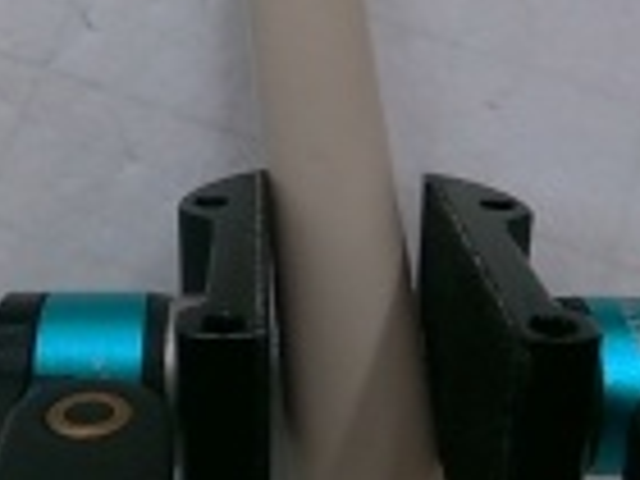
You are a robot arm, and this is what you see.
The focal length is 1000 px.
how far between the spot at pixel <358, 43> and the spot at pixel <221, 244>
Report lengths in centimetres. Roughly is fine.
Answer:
3 centimetres.
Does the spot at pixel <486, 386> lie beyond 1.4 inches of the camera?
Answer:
Yes.
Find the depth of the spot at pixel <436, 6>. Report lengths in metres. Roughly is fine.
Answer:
0.13 metres.
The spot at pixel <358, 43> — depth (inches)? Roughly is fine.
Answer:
4 inches.
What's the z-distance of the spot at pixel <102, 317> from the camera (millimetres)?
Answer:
79 millimetres.
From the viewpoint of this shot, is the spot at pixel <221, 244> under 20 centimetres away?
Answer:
Yes.
